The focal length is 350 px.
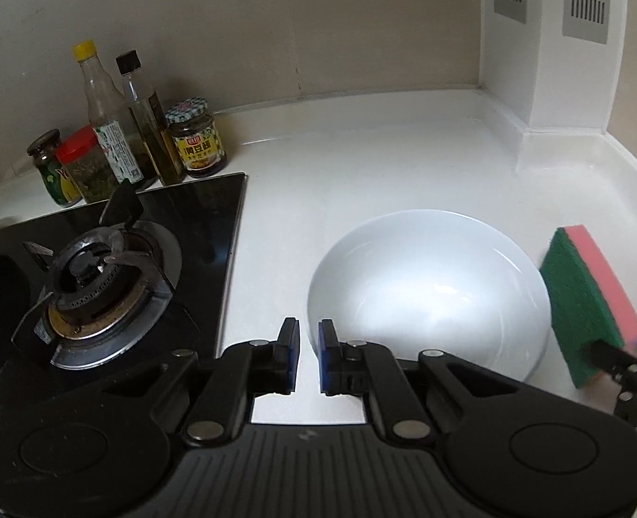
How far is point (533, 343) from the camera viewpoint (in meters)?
0.172

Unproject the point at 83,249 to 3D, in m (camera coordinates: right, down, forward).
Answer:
(-0.262, -0.008, 0.329)

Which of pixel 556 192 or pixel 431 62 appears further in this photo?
pixel 431 62

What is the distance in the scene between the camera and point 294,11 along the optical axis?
37.9 centimetres

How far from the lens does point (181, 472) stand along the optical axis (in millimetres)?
49

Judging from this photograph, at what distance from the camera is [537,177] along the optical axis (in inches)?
15.03

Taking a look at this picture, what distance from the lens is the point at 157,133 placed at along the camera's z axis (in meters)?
0.408

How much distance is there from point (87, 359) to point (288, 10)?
47.4 cm

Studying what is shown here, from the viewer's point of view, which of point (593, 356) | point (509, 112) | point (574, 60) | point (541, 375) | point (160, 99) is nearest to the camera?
point (593, 356)

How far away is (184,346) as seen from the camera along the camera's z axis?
0.280m

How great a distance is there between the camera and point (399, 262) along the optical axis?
263 millimetres

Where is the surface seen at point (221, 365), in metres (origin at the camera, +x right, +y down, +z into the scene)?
(-0.026, 0.029, 0.089)

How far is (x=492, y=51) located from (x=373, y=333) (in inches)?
16.54

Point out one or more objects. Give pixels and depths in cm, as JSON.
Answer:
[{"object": "bowl", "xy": [428, 296], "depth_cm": 26.3}]

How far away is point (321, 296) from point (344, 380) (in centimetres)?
13.3

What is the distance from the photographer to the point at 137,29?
36.9 centimetres

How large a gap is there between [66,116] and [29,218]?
0.658 ft

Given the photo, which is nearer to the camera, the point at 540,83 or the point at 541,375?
the point at 541,375
